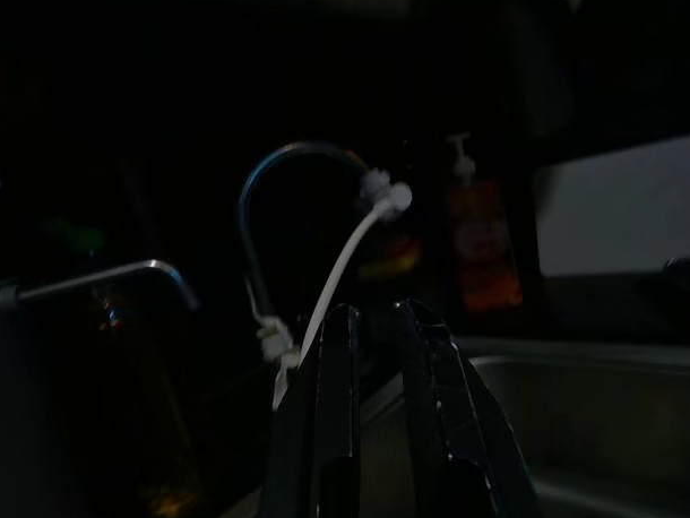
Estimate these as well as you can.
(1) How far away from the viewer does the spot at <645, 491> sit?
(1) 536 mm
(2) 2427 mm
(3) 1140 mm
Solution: (1)
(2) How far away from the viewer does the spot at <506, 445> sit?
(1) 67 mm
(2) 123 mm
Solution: (1)
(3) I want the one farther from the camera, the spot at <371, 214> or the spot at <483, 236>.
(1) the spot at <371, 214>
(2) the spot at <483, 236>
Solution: (2)
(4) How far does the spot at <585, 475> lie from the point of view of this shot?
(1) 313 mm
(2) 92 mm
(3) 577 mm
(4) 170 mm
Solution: (3)
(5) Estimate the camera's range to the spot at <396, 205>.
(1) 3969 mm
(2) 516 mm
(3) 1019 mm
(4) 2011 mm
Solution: (2)
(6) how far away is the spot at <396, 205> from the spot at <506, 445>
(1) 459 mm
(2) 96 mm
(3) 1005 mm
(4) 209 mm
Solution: (1)
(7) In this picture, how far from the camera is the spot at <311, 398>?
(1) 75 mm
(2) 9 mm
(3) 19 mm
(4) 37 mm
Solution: (1)
